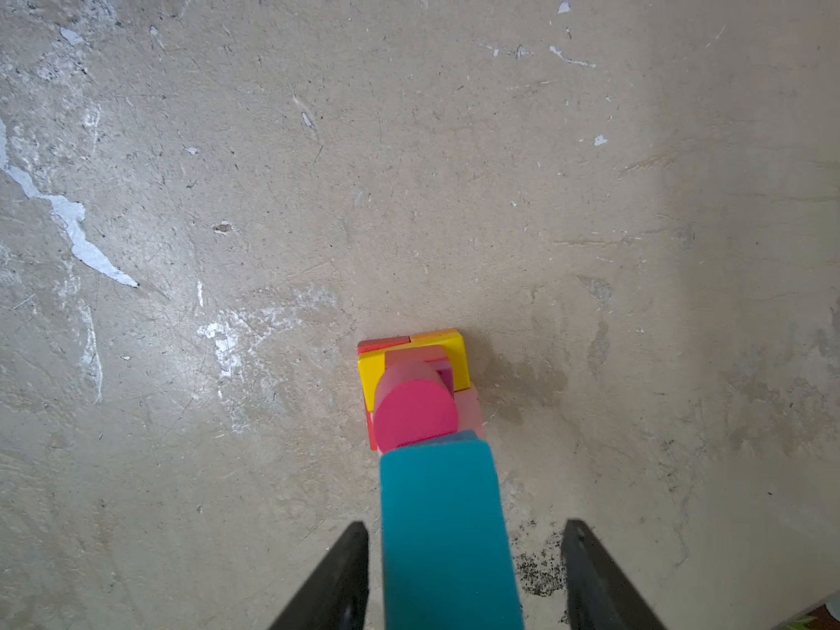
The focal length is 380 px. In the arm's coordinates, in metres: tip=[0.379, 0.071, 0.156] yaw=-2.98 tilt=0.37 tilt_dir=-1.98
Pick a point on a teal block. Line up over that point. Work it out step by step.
Teal block: at (452, 607)
Spot straight below the gripper: (460, 545)
Error right in the image ≈ -0.004 m
Error up in the image ≈ -0.004 m
Image right, in the arm's axes = (cos(yaw), sin(yaw)) = (cos(-2.98), sin(-2.98)) = (-0.987, -0.161)
Image up, in the arm's axes = (-sin(yaw), cos(yaw)) = (0.161, -0.987)
Move = error right × image right + error up × image up = -0.004 × (-0.987, -0.161) + (-0.004) × (0.161, -0.987) = (0.003, 0.005) m
Goal = tip + move = (0.379, 0.071) + (0.003, 0.005) = (0.382, 0.076) m
Length of the move = √(0.003² + 0.005²) = 0.006 m
Lined up to begin with (within 0.02 m)? 0.006 < 0.02, so yes
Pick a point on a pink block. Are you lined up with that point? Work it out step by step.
Pink block: at (415, 410)
Spot straight below the gripper: (460, 545)
Error right in the image ≈ -0.007 m
Error up in the image ≈ 0.019 m
Image right, in the arm's axes = (cos(yaw), sin(yaw)) = (cos(-2.98), sin(-2.98)) = (-0.987, -0.161)
Image up, in the arm's axes = (-sin(yaw), cos(yaw)) = (0.161, -0.987)
Move = error right × image right + error up × image up = -0.007 × (-0.987, -0.161) + 0.019 × (0.161, -0.987) = (0.010, -0.018) m
Goal = tip + move = (0.379, 0.071) + (0.010, -0.018) = (0.389, 0.053) m
Length of the move = √(0.010² + (-0.018)²) = 0.021 m
Lined up (within 0.02 m)? 0.021 ≥ 0.02, so no
